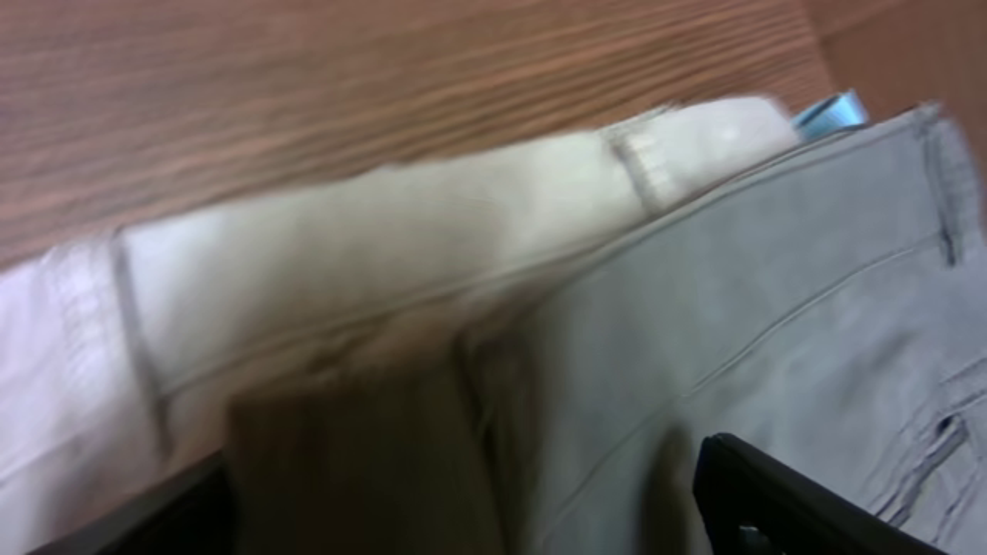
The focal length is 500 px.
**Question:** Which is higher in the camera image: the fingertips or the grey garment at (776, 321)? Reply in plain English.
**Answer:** In the camera image, the grey garment at (776, 321) appears higher than the fingertips.

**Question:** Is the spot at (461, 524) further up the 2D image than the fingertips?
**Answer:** No.

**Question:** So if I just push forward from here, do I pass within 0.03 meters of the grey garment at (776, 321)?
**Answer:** no

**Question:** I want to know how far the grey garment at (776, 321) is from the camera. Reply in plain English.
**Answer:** 0.127 meters.

